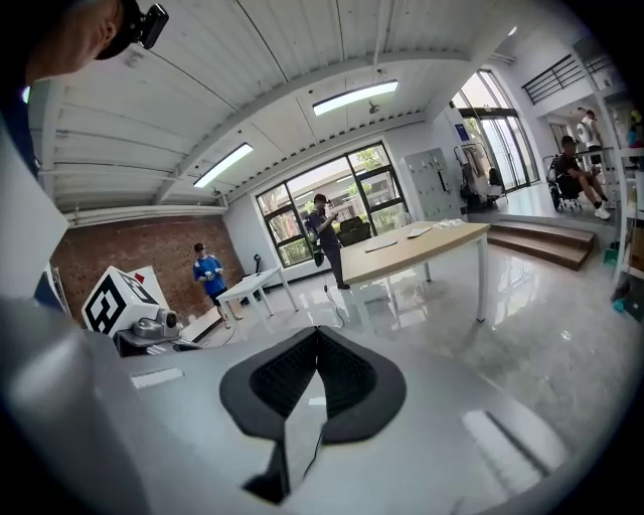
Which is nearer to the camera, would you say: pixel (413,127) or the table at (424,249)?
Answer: the table at (424,249)
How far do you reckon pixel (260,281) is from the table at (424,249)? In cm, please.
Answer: around 165.9 centimeters
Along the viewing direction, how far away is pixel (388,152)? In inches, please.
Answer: around 113.8 inches
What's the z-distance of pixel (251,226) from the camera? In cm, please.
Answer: around 377.9 centimeters
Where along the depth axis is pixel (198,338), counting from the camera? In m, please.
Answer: around 2.217 meters
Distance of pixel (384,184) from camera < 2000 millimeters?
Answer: no
